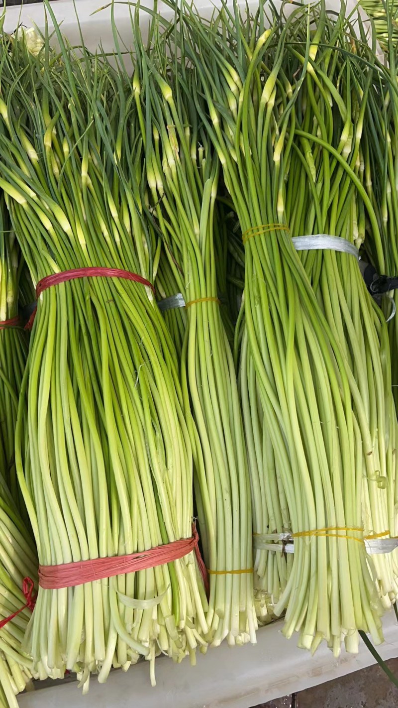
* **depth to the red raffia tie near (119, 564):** 47.5cm
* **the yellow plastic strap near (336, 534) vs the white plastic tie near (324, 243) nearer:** The yellow plastic strap
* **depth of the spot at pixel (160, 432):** 51.3cm
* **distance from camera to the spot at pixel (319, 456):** 48.7cm
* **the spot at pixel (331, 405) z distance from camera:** 49.1cm
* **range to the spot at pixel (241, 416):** 55.5cm
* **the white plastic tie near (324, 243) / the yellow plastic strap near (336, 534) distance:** 24.0cm
